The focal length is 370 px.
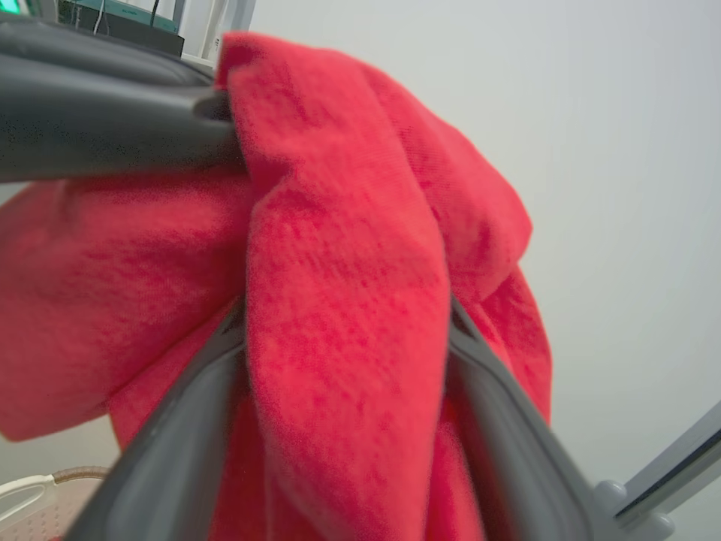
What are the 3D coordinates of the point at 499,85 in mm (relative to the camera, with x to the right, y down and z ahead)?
(198, -266, 524)

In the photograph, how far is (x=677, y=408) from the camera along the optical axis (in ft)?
1.703

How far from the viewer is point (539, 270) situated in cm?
55.9

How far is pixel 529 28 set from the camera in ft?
1.613

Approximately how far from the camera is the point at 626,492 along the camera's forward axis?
0.578 m

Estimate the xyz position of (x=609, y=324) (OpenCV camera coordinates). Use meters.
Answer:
(0.361, 0.078, 0.534)

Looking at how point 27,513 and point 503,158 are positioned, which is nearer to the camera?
point 27,513

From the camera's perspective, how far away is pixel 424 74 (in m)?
0.565

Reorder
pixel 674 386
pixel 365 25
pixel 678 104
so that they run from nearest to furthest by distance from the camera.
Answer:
pixel 678 104
pixel 674 386
pixel 365 25

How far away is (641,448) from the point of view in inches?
21.75

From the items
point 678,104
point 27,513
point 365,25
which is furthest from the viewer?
point 365,25

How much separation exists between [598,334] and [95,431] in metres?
0.780

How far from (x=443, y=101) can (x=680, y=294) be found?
1.397 feet

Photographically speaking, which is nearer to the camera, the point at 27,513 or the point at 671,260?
the point at 27,513

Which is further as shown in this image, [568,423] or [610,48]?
[568,423]

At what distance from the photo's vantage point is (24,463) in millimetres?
468

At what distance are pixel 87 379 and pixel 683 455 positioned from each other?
743mm

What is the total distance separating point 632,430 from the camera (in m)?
0.552

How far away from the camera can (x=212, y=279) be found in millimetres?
84

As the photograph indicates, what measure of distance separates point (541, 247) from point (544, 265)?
0.091 ft

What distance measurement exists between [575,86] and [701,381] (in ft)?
1.441

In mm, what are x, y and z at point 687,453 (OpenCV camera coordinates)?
(479, 268, 526)

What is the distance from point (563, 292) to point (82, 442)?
75.3cm
